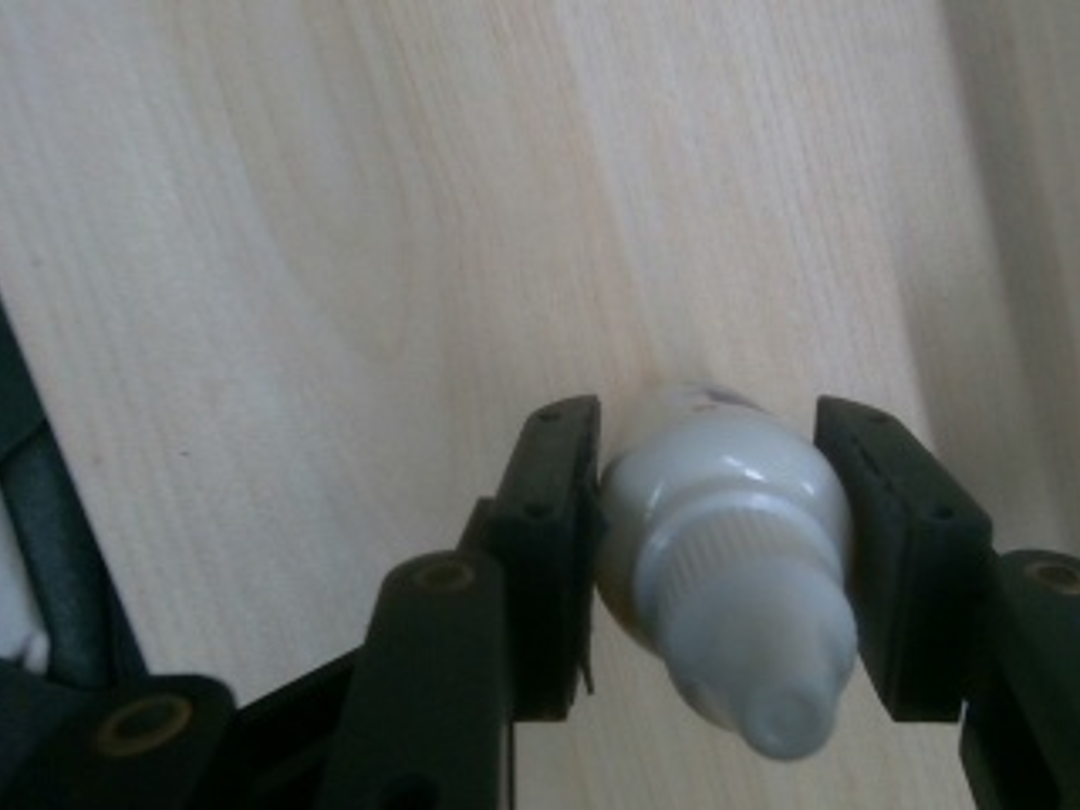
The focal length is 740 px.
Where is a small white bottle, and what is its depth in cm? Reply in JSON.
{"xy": [723, 548], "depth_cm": 7.2}
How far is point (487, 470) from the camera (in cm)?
14.0
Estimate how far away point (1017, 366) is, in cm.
14.6
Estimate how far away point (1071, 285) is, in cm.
14.4
